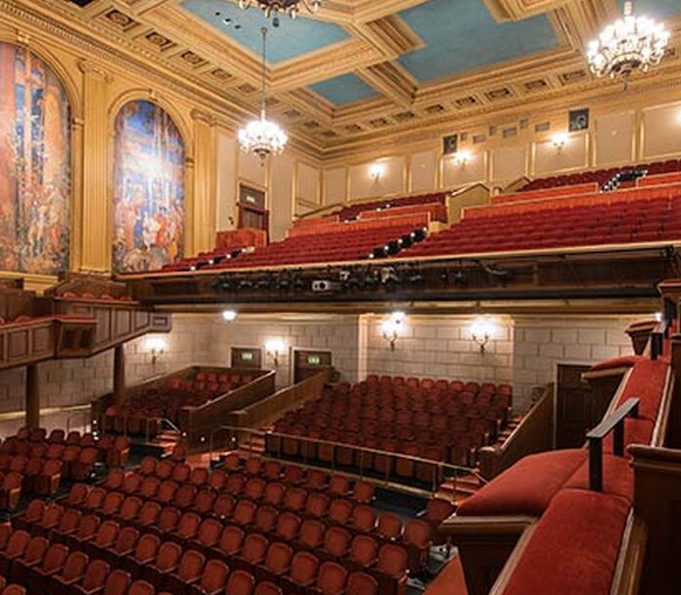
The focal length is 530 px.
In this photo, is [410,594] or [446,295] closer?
[410,594]

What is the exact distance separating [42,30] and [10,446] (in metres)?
6.67

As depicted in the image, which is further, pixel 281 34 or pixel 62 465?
pixel 281 34

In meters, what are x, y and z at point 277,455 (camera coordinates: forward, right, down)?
(7.55, -0.91, 2.28)

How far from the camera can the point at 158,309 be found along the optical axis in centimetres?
965

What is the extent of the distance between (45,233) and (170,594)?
7.34m

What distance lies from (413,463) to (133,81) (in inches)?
347

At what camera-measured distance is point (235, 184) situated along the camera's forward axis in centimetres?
1246

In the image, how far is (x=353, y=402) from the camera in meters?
8.35

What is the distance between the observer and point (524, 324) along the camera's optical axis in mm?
8381

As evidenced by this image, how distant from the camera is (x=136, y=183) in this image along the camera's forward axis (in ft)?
34.3

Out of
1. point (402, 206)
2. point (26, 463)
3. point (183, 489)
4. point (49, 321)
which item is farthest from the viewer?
point (402, 206)

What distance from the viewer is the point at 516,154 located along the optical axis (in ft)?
39.6

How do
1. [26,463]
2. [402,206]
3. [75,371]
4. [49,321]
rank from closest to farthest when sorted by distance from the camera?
[26,463]
[49,321]
[75,371]
[402,206]

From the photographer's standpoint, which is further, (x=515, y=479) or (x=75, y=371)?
(x=75, y=371)

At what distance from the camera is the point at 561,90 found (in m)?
11.3

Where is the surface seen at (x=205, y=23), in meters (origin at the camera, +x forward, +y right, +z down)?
(9.77, -2.38, -4.83)

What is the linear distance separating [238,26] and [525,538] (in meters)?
10.4

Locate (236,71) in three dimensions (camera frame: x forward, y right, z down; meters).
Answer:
(10.86, -2.05, -4.46)

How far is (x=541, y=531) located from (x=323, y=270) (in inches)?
279

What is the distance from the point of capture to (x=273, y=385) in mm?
9786

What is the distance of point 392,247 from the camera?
8393 mm

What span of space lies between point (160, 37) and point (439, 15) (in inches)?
197
